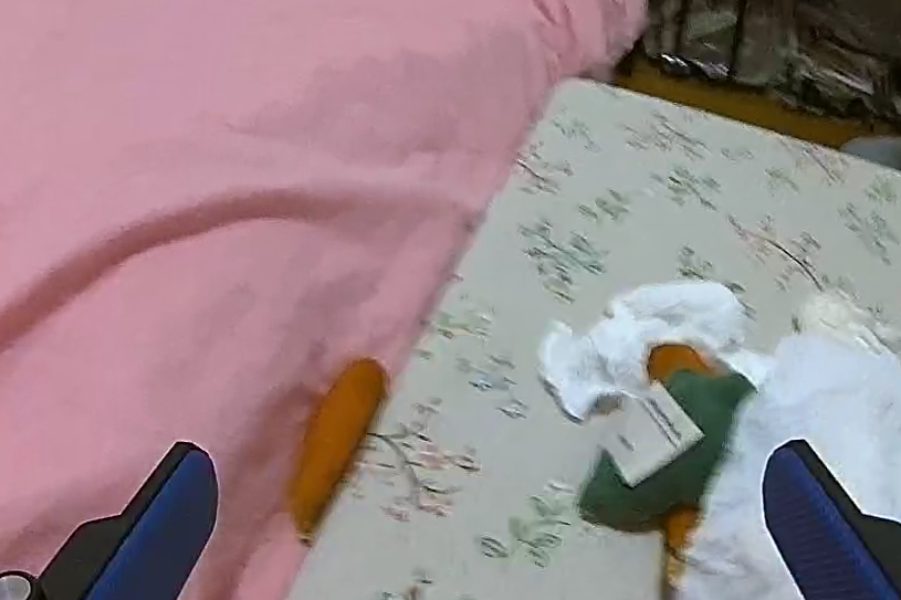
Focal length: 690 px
Query: Is a small leftward camera yaw a good way to centre the pink cover at column 14, row 201?
Result: Yes
Query: Which side should I shove the pink cover at column 14, row 201 from, right or left, so it slides out of the frame across the more distant side edge?
Result: Left
